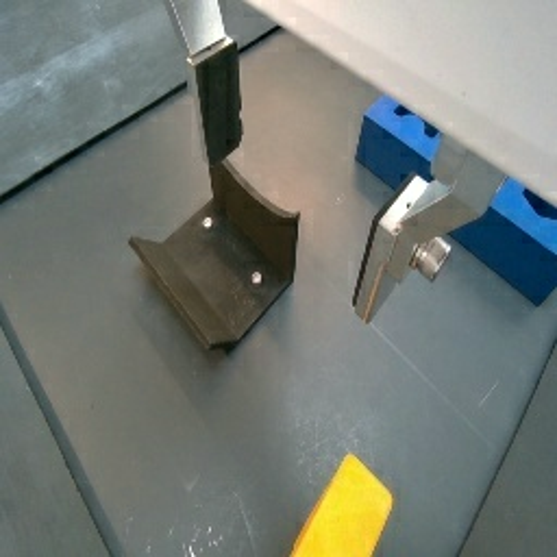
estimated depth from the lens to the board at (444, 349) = 12.3in
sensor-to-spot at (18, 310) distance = 12.9in
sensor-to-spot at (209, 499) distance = 10.1in
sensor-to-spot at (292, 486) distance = 10.3in
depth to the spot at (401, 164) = 14.9in
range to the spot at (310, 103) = 18.5in
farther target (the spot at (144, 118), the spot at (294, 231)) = The spot at (144, 118)
